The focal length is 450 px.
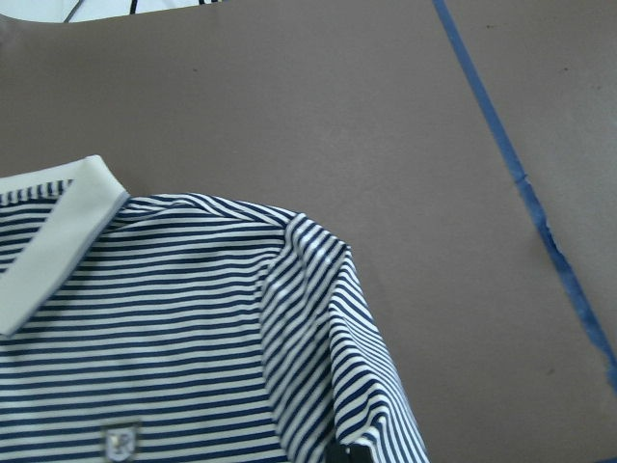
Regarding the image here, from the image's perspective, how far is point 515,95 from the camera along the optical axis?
341 mm

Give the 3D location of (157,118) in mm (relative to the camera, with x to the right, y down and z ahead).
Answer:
(-115, -84, 336)

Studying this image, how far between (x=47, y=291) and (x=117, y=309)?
0.129 ft

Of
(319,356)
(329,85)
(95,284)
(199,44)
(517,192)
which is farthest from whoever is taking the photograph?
(199,44)

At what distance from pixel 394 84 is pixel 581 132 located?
0.462ft

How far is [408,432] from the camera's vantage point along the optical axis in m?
0.195

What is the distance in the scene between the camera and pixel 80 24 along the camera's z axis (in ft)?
1.261

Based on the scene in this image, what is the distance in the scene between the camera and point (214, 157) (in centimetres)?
32.0

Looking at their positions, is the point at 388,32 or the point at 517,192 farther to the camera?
the point at 388,32

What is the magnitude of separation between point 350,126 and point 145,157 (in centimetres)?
15.1

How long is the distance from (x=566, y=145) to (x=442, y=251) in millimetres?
129

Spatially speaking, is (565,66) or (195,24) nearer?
(565,66)

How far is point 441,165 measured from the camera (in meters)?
0.313

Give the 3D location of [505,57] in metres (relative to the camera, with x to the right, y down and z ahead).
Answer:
(0.158, -0.139, 0.359)

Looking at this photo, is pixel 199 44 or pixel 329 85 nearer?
pixel 329 85

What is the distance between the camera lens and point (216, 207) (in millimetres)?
291

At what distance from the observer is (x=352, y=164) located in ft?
1.033

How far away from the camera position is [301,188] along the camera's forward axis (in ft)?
1.006

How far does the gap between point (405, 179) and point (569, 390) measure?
15.8cm

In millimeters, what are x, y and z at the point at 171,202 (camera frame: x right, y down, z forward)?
(-92, -19, 296)

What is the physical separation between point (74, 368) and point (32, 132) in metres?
0.188

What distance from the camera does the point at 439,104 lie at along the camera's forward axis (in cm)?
33.8

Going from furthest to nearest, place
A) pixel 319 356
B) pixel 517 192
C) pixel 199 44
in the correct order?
1. pixel 199 44
2. pixel 517 192
3. pixel 319 356
